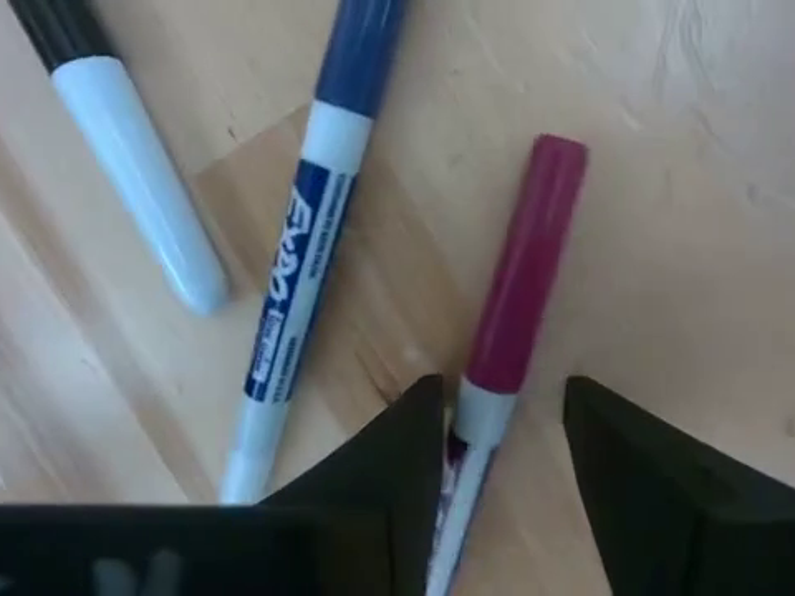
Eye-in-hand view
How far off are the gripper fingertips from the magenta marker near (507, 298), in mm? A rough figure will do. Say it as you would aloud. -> twenty-seven millimetres
